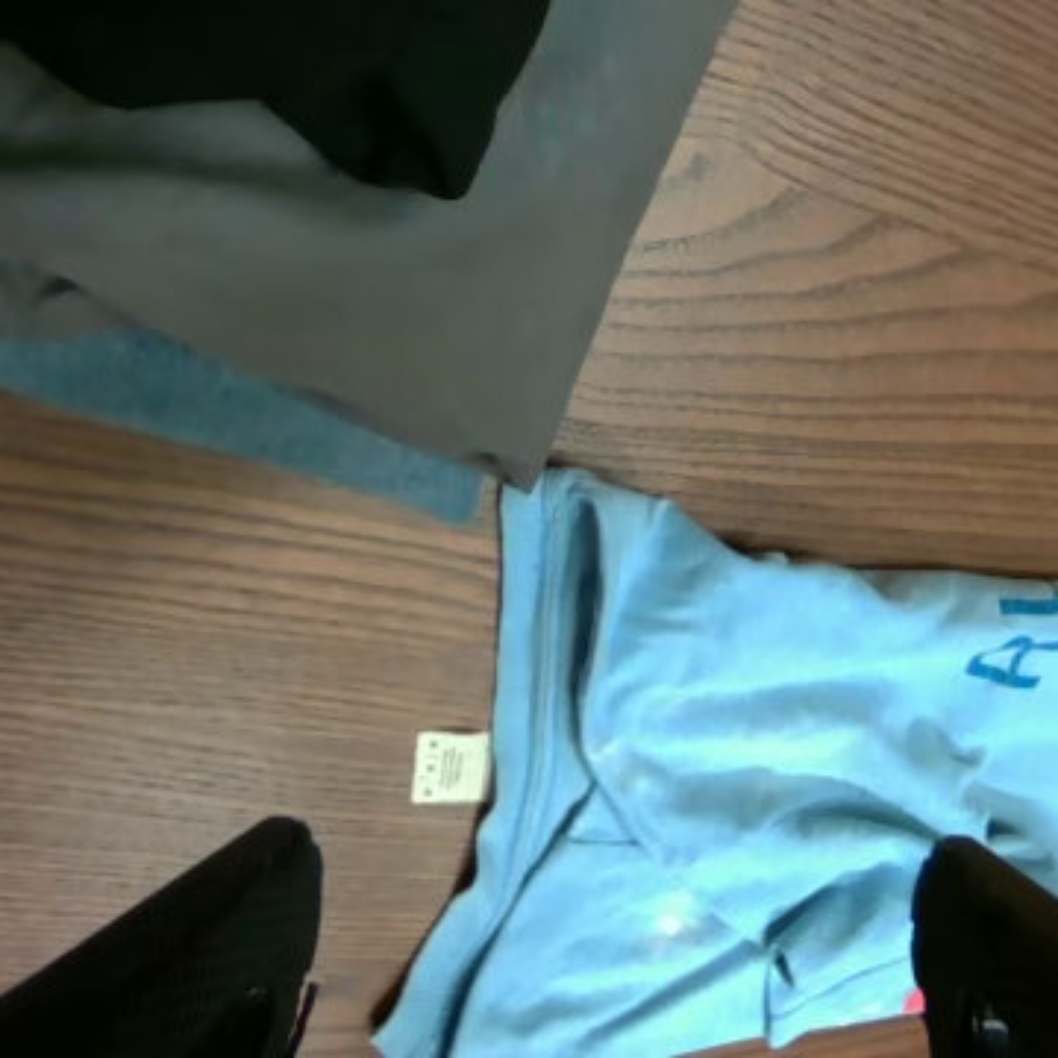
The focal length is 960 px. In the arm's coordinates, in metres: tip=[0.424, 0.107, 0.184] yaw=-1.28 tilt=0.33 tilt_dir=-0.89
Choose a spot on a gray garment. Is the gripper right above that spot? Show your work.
Gray garment: pixel (407, 304)
Going straight down, the gripper lands at: (423, 459)
Error right in the image ≈ -0.005 m
Error up in the image ≈ 0.043 m
Image right, in the arm's axes = (cos(yaw), sin(yaw)) = (cos(-1.28), sin(-1.28)) = (0.287, -0.958)
Image up, in the arm's axes = (-sin(yaw), cos(yaw)) = (0.958, 0.287)
Move = error right * image right + error up * image up = -0.005 * (0.287, -0.958) + 0.043 * (0.958, 0.287) = (0.040, 0.017) m
Goal = tip + move = (0.424, 0.107) + (0.040, 0.017) = (0.464, 0.124) m
Length of the move = sqrt(0.040^2 + 0.017^2) = 0.043 m
Lined up (within 0.02 m)? 0.043 >= 0.02, so no
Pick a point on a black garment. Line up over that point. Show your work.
Black garment: pixel (380, 74)
Going straight down, the gripper lands at: (423, 459)
Error right in the image ≈ -0.010 m
Error up in the image ≈ 0.081 m
Image right, in the arm's axes = (cos(yaw), sin(yaw)) = (cos(-1.28), sin(-1.28)) = (0.287, -0.958)
Image up, in the arm's axes = (-sin(yaw), cos(yaw)) = (0.958, 0.287)
Move = error right * image right + error up * image up = -0.010 * (0.287, -0.958) + 0.081 * (0.958, 0.287) = (0.075, 0.033) m
Goal = tip + move = (0.424, 0.107) + (0.075, 0.033) = (0.499, 0.140) m
Length of the move = sqrt(0.075^2 + 0.033^2) = 0.082 m
Lined up before the move (within 0.02 m)? 0.082 >= 0.02, so no
